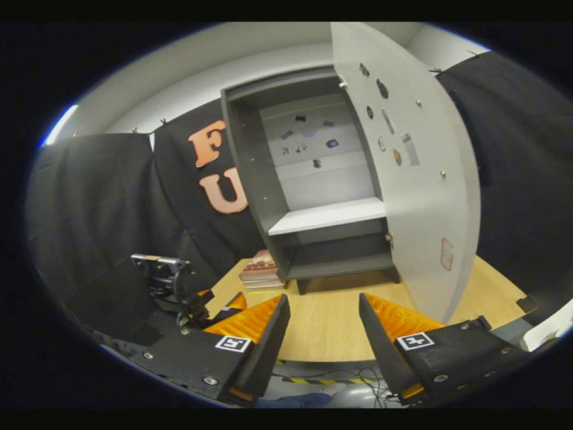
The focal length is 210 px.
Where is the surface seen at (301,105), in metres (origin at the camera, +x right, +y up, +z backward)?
(0.042, 0.530, -0.740)

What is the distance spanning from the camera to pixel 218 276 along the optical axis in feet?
3.606

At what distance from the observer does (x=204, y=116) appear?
3.074 feet

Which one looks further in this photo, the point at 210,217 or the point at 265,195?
the point at 210,217

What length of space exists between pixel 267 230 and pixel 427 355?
595 millimetres

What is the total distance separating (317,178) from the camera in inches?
31.87

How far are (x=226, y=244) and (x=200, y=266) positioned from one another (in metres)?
0.257

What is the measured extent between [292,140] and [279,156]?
9.4cm

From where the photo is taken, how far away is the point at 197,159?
971mm

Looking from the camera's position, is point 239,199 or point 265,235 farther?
point 239,199

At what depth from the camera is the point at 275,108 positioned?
74.5cm

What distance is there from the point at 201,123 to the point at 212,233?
2.275ft

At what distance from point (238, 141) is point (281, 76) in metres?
0.276

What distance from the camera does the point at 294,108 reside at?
745mm

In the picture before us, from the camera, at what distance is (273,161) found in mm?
799

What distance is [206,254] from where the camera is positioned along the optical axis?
3.501 feet

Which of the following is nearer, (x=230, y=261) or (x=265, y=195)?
(x=265, y=195)

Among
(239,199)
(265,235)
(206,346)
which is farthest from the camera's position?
(239,199)

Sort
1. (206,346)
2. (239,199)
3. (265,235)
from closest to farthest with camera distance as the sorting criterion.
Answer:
(206,346) < (265,235) < (239,199)

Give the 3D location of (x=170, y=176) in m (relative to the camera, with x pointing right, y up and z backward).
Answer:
(-0.685, 0.250, -1.002)

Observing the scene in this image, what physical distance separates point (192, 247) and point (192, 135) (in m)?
0.715

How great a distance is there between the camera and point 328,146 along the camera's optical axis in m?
0.781

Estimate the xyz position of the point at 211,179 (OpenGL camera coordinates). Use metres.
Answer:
(-0.384, 0.201, -0.954)
